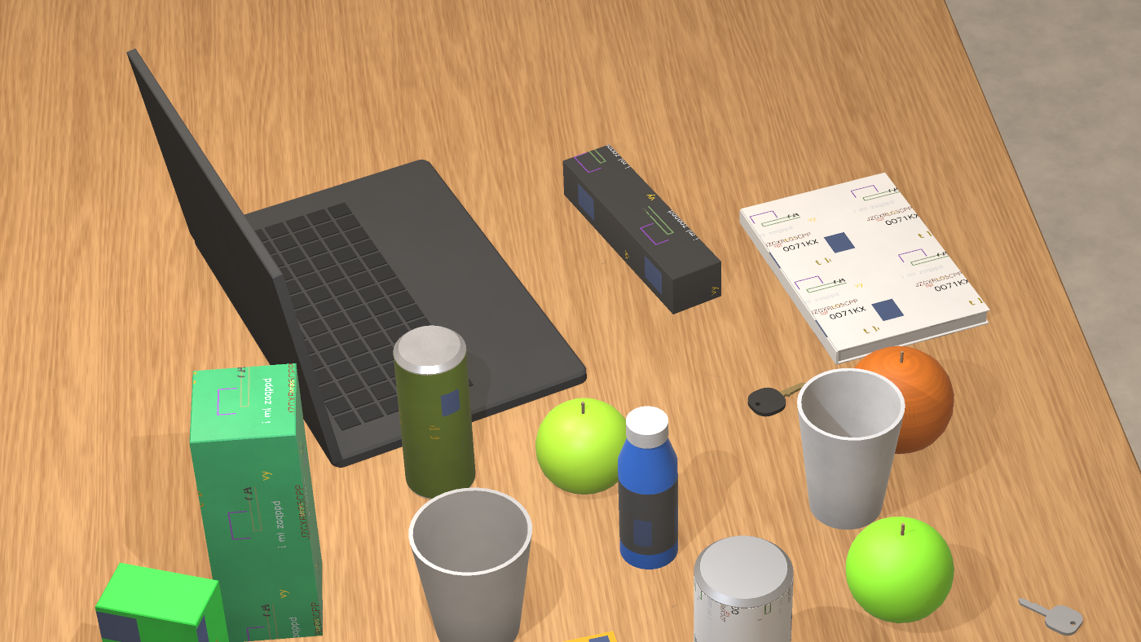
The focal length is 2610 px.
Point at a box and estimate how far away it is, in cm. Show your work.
Location: (642, 229)
Opposite edges: (616, 252), (667, 205)
Apparent size = sqrt((667 - 616)**2 + (252 - 205)**2) = 69 px
Physical size ~ 5.7 cm
Distance = focal length * physical size / apparent size = 2610 * 5.7 / 69 = 215.6 cm
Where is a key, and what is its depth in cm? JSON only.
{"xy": [1057, 617], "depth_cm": 184.9}
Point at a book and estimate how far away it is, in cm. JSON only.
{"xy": [862, 267], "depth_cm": 213.3}
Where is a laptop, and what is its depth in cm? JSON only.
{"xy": [363, 288], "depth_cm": 213.4}
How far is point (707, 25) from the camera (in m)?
2.432
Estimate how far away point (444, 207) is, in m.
2.215
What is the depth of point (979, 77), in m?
3.886
